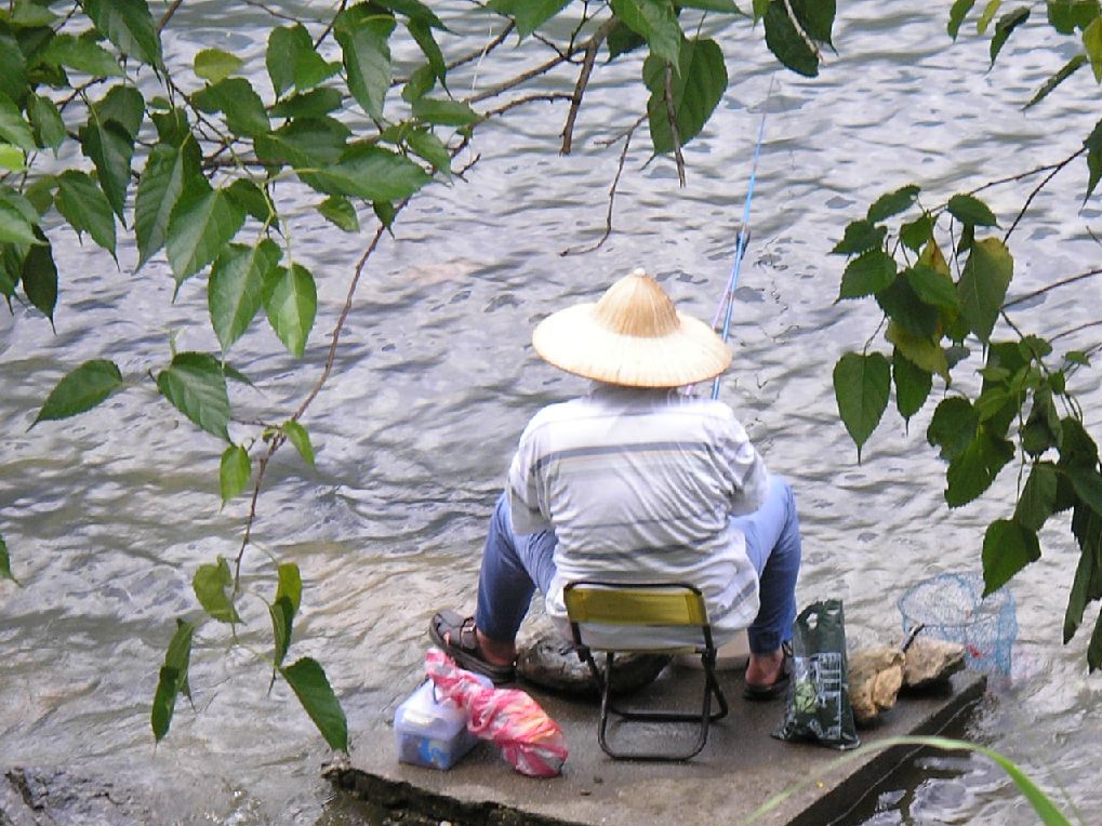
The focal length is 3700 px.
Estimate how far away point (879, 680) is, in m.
11.031
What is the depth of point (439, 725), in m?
10.539
